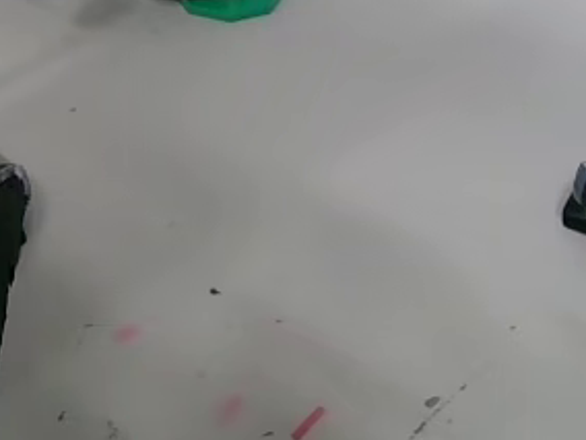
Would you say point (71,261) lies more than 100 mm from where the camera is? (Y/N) Y
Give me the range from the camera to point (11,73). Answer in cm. 29.5 cm
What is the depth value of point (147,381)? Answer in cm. 20.4 cm
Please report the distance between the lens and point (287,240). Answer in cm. 24.3 cm
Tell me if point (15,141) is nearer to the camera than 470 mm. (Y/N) Y
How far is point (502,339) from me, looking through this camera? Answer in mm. 222 mm
